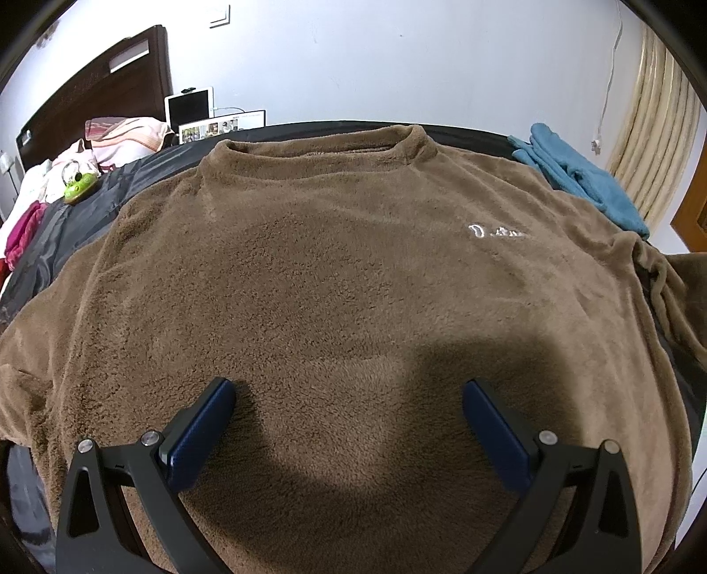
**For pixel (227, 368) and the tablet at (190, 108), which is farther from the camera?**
The tablet at (190, 108)

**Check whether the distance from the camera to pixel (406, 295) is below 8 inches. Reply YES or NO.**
YES

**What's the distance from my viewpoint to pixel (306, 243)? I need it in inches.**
About 6.6 inches

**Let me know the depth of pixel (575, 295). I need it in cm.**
About 15.6 centimeters

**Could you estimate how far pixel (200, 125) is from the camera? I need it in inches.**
About 23.9 inches

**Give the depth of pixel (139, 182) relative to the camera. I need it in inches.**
About 10.2 inches

